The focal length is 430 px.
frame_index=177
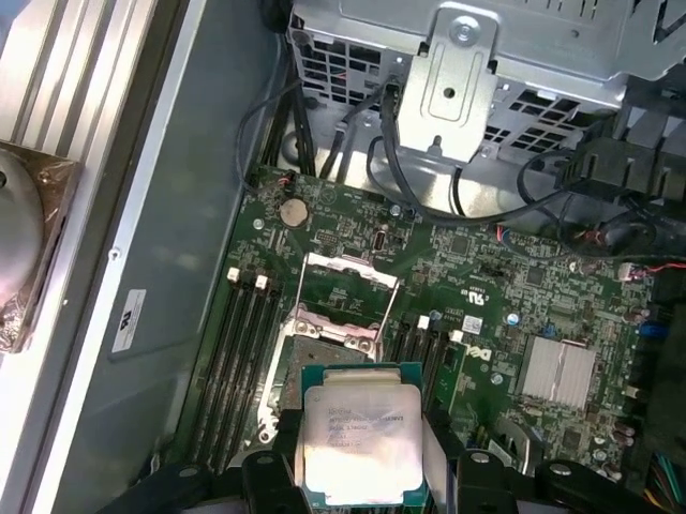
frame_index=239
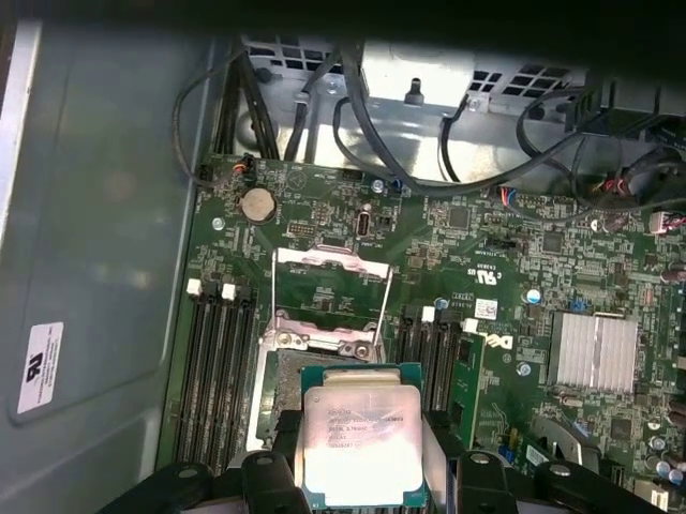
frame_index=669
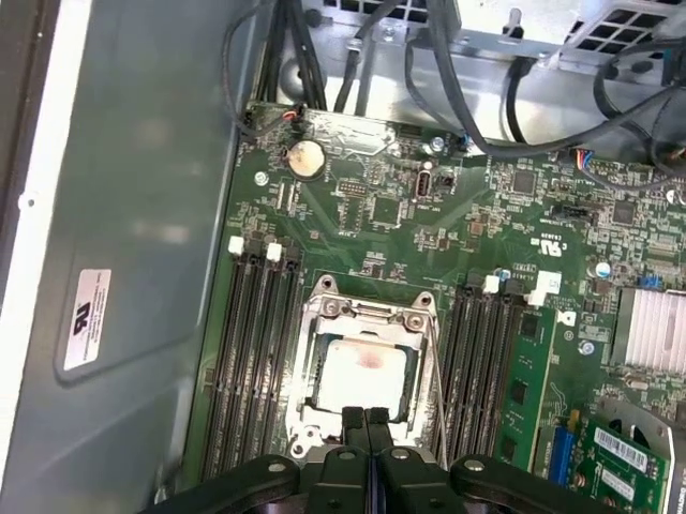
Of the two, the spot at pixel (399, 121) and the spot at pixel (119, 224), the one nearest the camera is the spot at pixel (119, 224).
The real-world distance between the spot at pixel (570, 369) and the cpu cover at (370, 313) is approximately 12 cm.
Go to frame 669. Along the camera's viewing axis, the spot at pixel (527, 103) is 25 cm out.
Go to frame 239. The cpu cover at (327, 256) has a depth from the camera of 26 cm.
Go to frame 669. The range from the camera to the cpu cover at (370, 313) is 23 cm.
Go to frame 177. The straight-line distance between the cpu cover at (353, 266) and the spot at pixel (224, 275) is 9 cm.
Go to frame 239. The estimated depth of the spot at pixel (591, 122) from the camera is 20 cm.
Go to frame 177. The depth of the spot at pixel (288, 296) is 31 cm.
